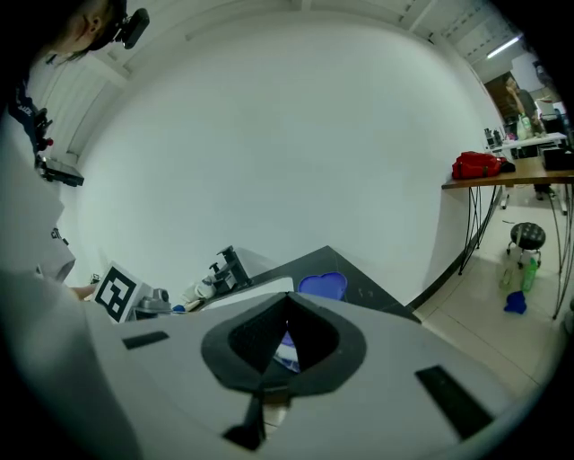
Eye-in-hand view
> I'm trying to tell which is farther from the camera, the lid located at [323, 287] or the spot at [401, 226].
spot at [401, 226]
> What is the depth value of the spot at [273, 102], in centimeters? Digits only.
52.3
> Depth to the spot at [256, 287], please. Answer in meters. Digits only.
0.504
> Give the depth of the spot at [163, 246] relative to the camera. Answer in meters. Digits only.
0.559
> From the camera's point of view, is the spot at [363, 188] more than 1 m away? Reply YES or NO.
NO
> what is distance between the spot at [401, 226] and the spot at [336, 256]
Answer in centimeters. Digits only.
49.3
